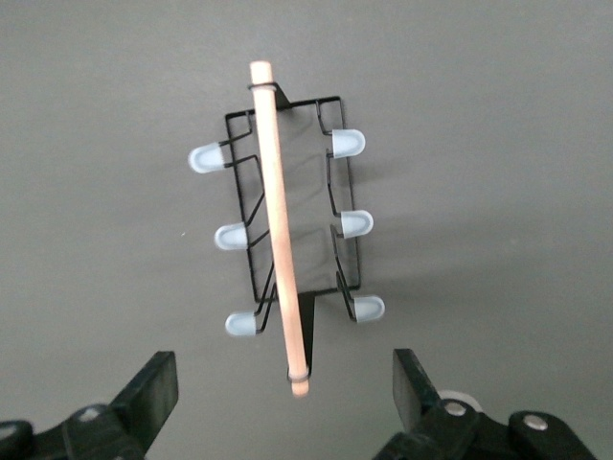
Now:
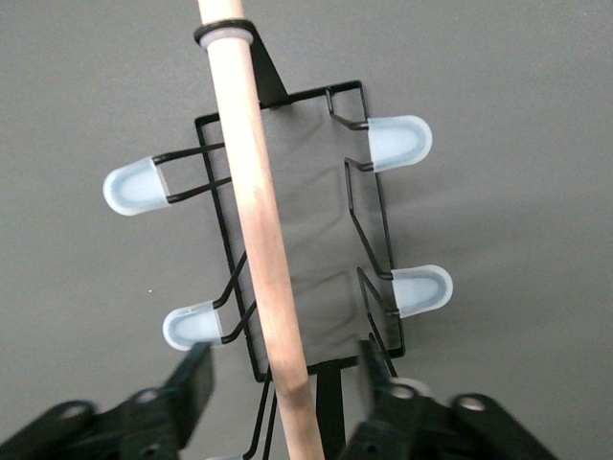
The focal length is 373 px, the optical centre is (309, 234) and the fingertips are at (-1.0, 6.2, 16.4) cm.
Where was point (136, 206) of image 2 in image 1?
[206, 168]
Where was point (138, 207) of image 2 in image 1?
[207, 168]
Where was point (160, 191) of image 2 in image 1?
[220, 160]
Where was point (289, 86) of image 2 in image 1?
[291, 97]
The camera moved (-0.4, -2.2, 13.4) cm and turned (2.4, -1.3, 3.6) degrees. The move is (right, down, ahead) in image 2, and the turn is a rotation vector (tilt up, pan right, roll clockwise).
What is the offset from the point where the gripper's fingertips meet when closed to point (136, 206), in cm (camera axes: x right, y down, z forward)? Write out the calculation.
Match in image 1: (206, 168)
Lens distortion: small
Without the rotation = (206, 168) rotated by (-2.4, 1.3, -3.6) degrees = (212, 191)
Disparity in x = 212 - 136 = 76 px
Pixels from centre = 212 - 309 = -97 px
Depth = (focal length * move right - pixels from centre * move ahead) / disparity = (373 * (-0.4) - (-97) * 13.4) / 76 = (-149.2 - (-1299.8)) / 76 = 1150.6 / 76 = 15.1 cm
Right of the camera = (x - centre x) * depth / focal length = (136 - 309) * 15.1 / 373 = -7.0 cm
Down from the camera = (y - centre y) * depth / focal length = (206 - 234) * 15.1 / 373 = -1.1 cm
Offset = (right, down, depth) - fingertips = (-7.0, -1.1, 15.1) - (-1.0, 6.2, 16.4) = (-6.0, -7.3, -1.3) cm
Is that point where the fingertips would close? no
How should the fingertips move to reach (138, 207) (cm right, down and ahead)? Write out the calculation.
Match in image 1: (207, 168)
Lens distortion: small
Without the rotation = (207, 168) rotated by (-2.4, 1.3, -3.6) degrees = (213, 191)
Disparity in x = 213 - 138 = 75 px
Pixels from centre = 213 - 309 = -96 px
Depth = (focal length * move right - pixels from centre * move ahead) / disparity = (373 * (-0.4) - (-96) * 13.4) / 75 = (-149.2 - (-1286.4)) / 75 = 1137.2 / 75 = 15.2 cm
Right of the camera = (x - centre x) * depth / focal length = (138 - 309) * 15.2 / 373 = -7.0 cm
Down from the camera = (y - centre y) * depth / focal length = (207 - 234) * 15.2 / 373 = -1.1 cm
Offset = (right, down, depth) - fingertips = (-7.0, -1.1, 15.2) - (-1.0, 6.2, 16.4) = (-6.0, -7.3, -1.2) cm
Is that point where the fingertips would close? no
